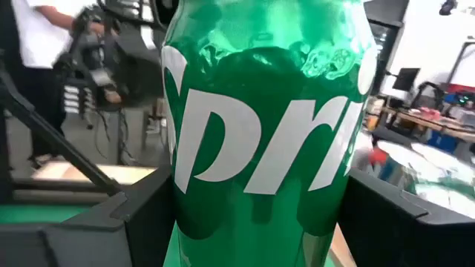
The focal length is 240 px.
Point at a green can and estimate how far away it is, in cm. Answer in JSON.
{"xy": [269, 59], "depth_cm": 5.8}
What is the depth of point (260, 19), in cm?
5.9
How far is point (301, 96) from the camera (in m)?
0.061
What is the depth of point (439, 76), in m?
3.488
